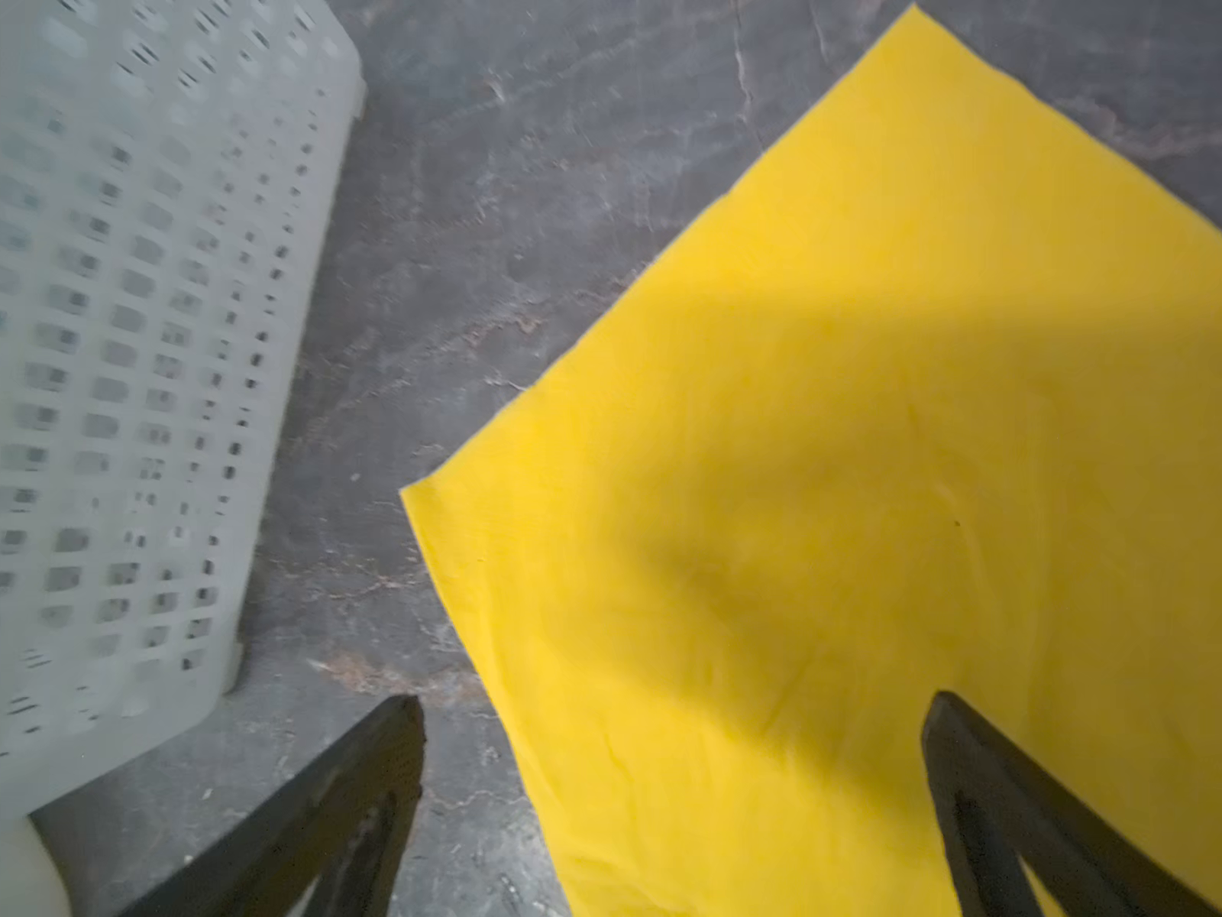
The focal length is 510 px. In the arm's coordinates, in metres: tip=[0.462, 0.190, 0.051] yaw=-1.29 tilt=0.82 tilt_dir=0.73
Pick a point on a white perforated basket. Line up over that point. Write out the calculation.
White perforated basket: at (111, 318)
Spot straight below the gripper: (726, 694)
Offset right in the picture ~ -0.171 m
Offset up in the picture ~ 0.098 m
Picture right, in the arm's axes = (cos(yaw), sin(yaw)) = (cos(-1.29), sin(-1.29)) = (0.277, -0.961)
Picture up, in the arm's axes = (-sin(yaw), cos(yaw)) = (0.961, 0.277)
Move = offset right * picture right + offset up * picture up = -0.171 * (0.277, -0.961) + 0.098 * (0.961, 0.277) = (0.047, 0.191) m
New position = tip + move = (0.462, 0.190) + (0.047, 0.191) = (0.509, 0.381) m
Distance to move = sqrt(0.047**2 + 0.191**2) = 0.197 m
Lined up before moving (within 0.02 m)? 0.197 >= 0.02, so no
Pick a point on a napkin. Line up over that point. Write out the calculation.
Napkin: at (903, 476)
Spot straight below the gripper: (726, 694)
Offset right in the picture ~ 0.043 m
Offset up in the picture ~ 0.046 m
Picture right, in the arm's axes = (cos(yaw), sin(yaw)) = (cos(-1.29), sin(-1.29)) = (0.277, -0.961)
Picture up, in the arm's axes = (-sin(yaw), cos(yaw)) = (0.961, 0.277)
Move = offset right * picture right + offset up * picture up = 0.043 * (0.277, -0.961) + 0.046 * (0.961, 0.277) = (0.056, -0.029) m
New position = tip + move = (0.462, 0.190) + (0.056, -0.029) = (0.518, 0.161) m
Distance to move = sqrt(0.056**2 + (-0.029)**2) = 0.063 m
Lined up before moving (within 0.02 m)? 0.063 >= 0.02, so no
